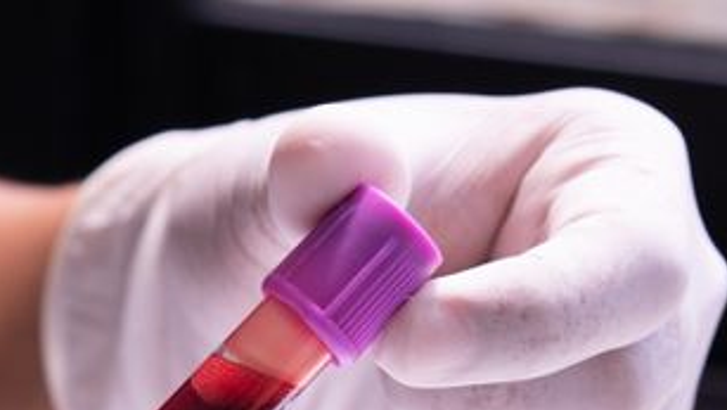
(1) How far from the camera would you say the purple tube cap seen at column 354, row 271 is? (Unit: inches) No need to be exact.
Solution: Around 18in
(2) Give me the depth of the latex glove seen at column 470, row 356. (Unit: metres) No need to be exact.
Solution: Around 0.46m
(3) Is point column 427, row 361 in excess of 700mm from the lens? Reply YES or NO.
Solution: NO
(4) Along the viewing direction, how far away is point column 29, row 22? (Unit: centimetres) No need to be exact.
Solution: Around 81cm
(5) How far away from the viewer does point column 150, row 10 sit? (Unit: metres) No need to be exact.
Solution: Around 0.81m
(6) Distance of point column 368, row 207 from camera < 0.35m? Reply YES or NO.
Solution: NO
